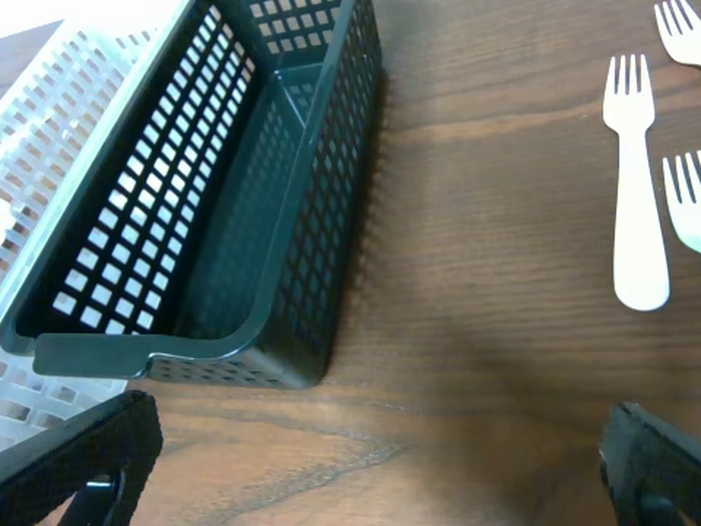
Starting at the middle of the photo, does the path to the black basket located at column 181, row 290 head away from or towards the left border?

Towards.

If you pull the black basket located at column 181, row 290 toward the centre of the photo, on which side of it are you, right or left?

Right.

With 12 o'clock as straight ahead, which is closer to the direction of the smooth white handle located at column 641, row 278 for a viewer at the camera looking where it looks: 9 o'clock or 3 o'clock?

3 o'clock.

